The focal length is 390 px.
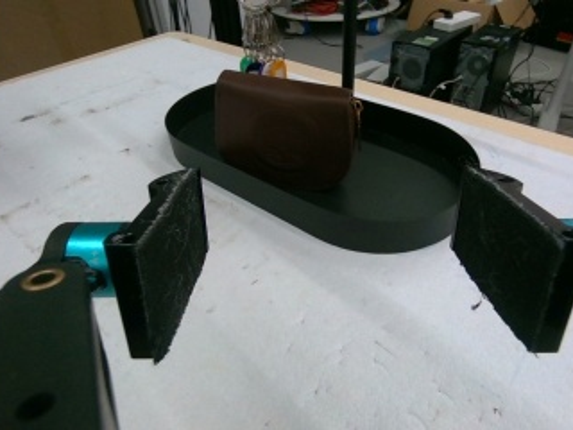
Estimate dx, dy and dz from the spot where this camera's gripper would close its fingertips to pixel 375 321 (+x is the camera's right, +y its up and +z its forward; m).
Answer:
(0.039, -0.055, 0.110)

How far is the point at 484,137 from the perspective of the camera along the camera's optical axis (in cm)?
36.3

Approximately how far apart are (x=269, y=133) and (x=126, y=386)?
0.18 m

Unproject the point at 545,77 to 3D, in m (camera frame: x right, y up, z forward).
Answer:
(1.332, 0.705, 1.945)

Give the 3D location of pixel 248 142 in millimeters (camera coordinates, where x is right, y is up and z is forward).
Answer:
(-29, 55, 299)

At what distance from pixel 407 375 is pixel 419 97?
0.37 m

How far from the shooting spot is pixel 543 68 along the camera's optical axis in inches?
80.20

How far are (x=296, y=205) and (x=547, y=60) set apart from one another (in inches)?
100.55

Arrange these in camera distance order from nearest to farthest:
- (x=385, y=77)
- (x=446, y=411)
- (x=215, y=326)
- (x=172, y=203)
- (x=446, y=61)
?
(x=172, y=203) → (x=446, y=411) → (x=215, y=326) → (x=446, y=61) → (x=385, y=77)

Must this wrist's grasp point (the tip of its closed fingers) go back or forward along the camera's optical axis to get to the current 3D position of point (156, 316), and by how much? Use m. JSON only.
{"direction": "back", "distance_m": 0.030}

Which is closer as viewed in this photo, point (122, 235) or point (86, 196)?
point (122, 235)

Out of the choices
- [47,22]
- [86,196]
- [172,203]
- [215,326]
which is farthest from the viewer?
[47,22]

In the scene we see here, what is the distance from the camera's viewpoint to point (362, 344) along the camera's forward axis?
0.21m

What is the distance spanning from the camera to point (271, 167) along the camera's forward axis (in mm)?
307

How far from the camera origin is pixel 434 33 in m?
1.57

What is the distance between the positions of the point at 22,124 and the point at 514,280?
0.52 meters

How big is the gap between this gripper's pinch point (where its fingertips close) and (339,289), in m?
0.14

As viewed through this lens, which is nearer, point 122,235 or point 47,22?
point 122,235

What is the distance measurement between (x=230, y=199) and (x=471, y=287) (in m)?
0.19

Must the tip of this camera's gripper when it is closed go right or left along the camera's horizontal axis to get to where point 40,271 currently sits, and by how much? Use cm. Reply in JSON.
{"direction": "left", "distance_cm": 5.8}

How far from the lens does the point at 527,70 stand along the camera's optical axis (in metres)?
2.04

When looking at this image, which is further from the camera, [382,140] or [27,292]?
[382,140]

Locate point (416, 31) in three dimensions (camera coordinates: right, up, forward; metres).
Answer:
(0.541, 0.764, 1.594)

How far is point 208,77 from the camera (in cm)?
52.4

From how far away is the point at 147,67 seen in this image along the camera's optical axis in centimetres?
56.7

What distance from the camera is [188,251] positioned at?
102mm

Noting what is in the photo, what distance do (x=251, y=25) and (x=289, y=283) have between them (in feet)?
0.84
